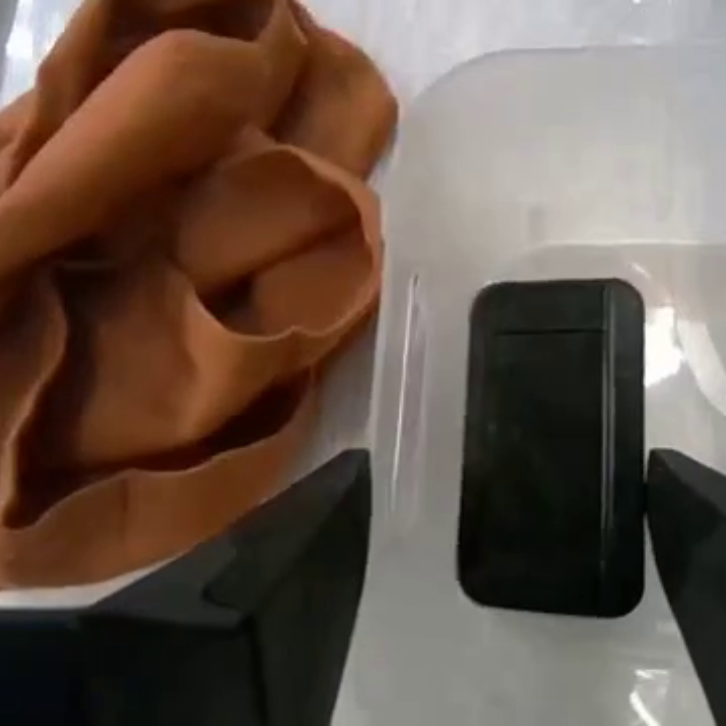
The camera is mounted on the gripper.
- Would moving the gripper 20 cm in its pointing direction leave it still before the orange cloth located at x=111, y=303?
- Nope
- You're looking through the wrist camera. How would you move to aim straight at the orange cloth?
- Left by 11 cm; up by 1 cm
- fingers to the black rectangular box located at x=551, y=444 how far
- 1 cm
